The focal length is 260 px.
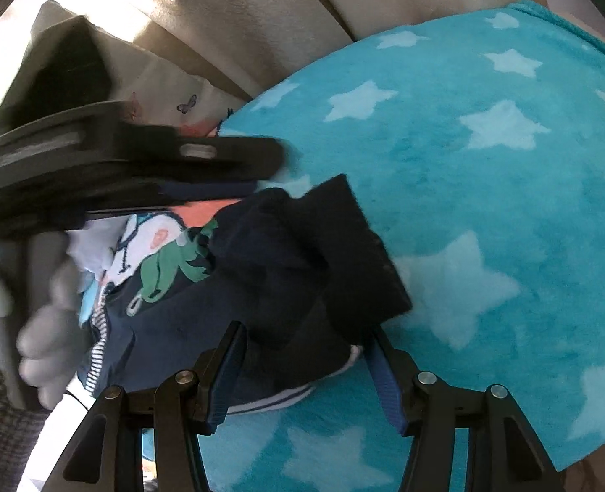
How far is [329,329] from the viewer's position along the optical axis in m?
0.097

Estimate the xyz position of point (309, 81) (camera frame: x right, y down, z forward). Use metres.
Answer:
(0.008, -0.176, 0.236)

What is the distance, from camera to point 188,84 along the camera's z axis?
0.252m

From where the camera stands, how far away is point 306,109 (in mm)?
218

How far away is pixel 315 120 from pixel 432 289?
0.167m

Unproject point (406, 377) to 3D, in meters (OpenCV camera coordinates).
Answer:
(0.033, 0.042, 0.070)

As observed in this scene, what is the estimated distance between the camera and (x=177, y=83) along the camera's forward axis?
0.239 m

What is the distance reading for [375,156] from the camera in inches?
6.18

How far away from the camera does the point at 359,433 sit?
9.9cm

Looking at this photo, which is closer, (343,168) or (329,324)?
(329,324)

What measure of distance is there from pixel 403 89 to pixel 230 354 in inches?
8.35

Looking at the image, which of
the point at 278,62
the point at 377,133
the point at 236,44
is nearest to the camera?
the point at 377,133

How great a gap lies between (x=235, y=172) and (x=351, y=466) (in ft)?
0.480

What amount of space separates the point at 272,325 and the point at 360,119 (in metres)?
0.159

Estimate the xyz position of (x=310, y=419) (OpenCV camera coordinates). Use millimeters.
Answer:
(4, 92, 114)

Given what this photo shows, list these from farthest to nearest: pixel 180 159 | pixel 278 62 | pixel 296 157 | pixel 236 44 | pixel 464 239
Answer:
pixel 278 62
pixel 236 44
pixel 296 157
pixel 464 239
pixel 180 159

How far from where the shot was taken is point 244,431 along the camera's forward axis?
5.11 inches

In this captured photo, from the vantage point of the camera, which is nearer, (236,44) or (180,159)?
(180,159)

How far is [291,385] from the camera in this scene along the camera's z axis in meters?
0.105

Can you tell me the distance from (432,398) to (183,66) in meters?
0.368

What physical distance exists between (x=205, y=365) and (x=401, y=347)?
85 millimetres

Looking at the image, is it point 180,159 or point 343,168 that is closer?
point 180,159

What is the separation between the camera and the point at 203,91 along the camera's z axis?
0.275 metres
